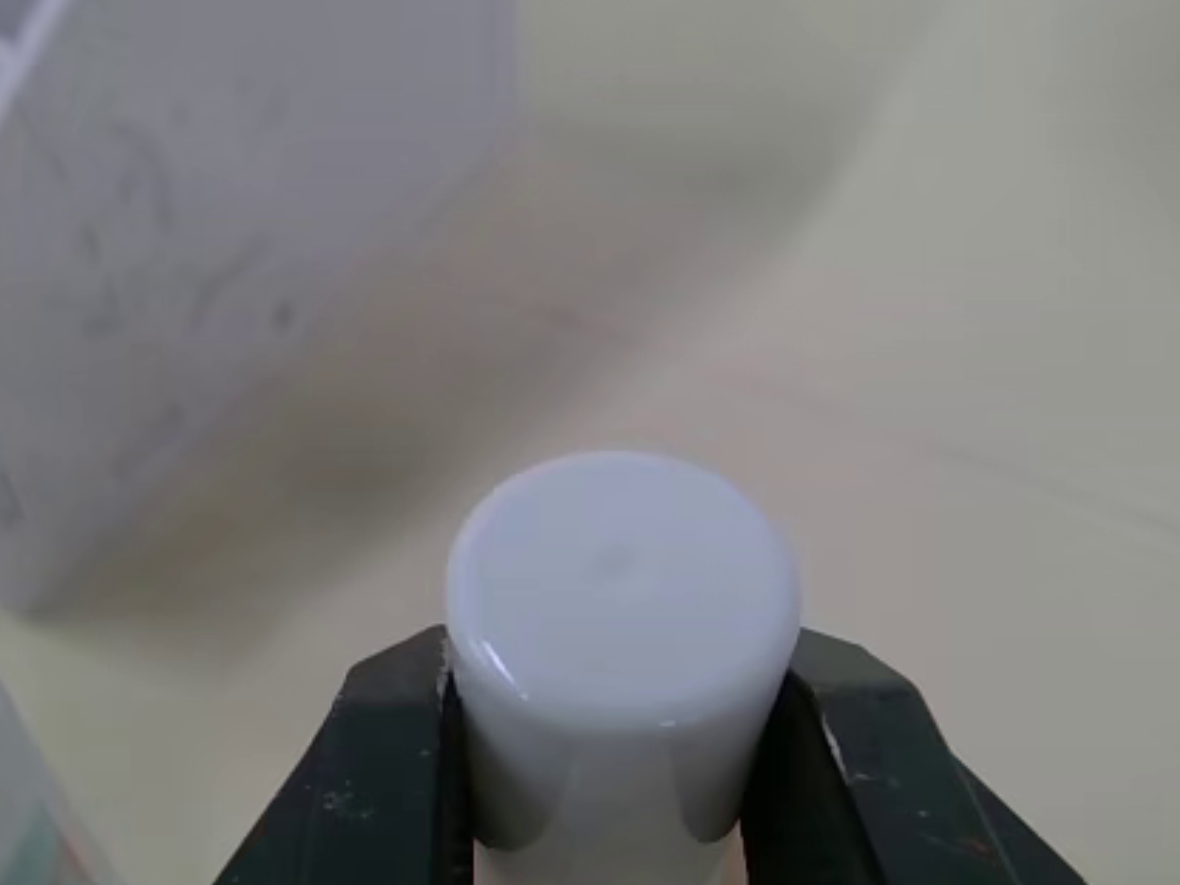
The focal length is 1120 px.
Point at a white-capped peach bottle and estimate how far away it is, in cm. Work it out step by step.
Pixel: (622, 628)
Opposite edges: (466, 714), (767, 714)
Apparent span = 767 - 466 = 301 px
Actual span ≈ 2.1 cm
Depth = focal length · actual span / apparent span = 1120 · 2.1 / 301 = 7.8 cm
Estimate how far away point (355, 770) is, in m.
0.07
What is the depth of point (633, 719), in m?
0.07
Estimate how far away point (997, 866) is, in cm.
6.3
